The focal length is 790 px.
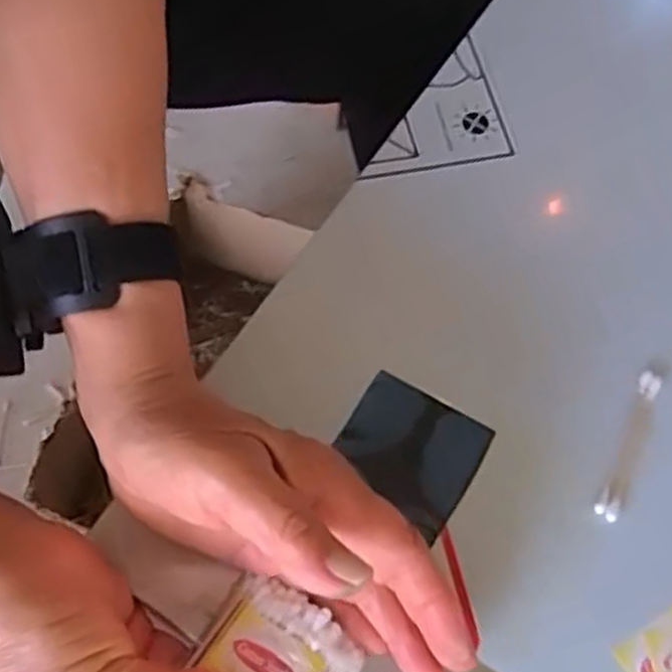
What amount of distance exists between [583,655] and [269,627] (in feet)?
0.45

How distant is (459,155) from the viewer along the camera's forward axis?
432 millimetres

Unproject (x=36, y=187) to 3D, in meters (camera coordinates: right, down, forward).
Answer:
(-0.110, -0.054, 0.289)

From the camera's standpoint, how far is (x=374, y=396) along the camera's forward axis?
0.36 metres

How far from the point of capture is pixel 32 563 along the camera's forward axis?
0.27 metres

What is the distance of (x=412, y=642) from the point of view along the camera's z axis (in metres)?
0.30

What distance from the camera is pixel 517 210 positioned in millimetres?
503

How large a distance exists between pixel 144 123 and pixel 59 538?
157 mm

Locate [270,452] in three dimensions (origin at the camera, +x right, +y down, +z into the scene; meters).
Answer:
(-0.023, 0.039, 0.263)

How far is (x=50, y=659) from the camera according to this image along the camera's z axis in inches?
9.88

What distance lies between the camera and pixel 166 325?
0.29 m

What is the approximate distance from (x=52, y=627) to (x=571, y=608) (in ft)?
0.71

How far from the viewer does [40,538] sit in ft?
0.91

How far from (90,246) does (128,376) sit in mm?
48

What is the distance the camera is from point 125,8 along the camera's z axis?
291 mm

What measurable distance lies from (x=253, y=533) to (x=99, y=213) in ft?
0.42

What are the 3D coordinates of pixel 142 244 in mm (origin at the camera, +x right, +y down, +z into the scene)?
(-72, -33, 292)
